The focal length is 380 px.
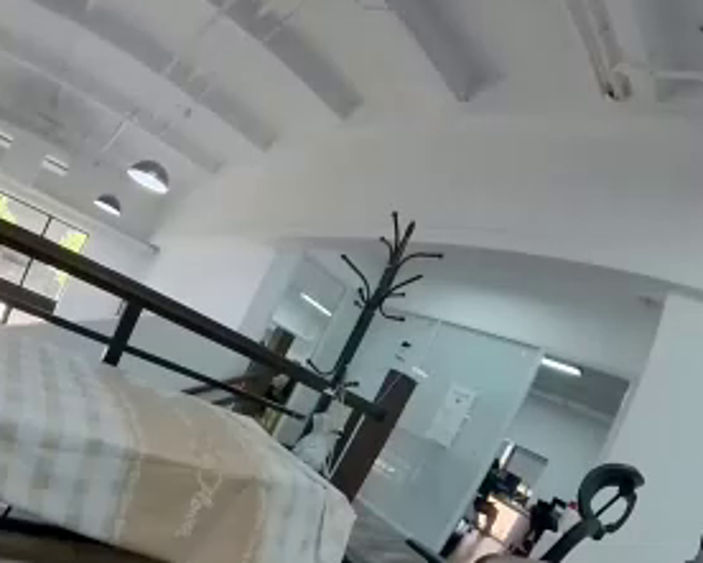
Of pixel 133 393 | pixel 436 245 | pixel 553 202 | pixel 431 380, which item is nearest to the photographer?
pixel 133 393

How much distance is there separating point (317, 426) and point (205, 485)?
75.9 cm

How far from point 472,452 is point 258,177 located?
417.2cm

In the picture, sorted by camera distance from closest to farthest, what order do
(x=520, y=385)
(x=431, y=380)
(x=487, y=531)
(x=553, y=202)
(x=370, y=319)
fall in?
(x=370, y=319), (x=553, y=202), (x=520, y=385), (x=431, y=380), (x=487, y=531)

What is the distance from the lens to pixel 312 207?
13.154 feet

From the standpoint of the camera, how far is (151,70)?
419.9cm

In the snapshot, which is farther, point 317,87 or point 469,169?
point 317,87

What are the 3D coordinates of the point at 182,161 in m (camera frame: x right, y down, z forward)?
(-2.579, -2.040, 5.992)

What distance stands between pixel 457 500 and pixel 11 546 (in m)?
3.806

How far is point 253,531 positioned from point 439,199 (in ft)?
8.872

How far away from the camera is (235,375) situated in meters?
3.112

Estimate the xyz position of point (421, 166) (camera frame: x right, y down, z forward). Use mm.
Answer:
(569, -931, 3307)

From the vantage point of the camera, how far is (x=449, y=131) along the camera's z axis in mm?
3319

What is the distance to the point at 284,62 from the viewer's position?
148.35 inches

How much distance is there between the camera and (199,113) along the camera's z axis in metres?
4.887

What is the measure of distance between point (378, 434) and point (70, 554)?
1790mm

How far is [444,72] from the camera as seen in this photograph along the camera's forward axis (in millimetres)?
3141

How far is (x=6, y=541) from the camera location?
73.3 cm

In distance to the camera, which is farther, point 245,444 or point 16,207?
point 16,207

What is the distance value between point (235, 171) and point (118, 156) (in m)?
2.127

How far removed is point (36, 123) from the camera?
5028 mm

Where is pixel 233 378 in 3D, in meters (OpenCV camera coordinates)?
(-0.990, 0.789, 3.084)

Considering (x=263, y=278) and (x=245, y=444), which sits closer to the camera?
(x=245, y=444)
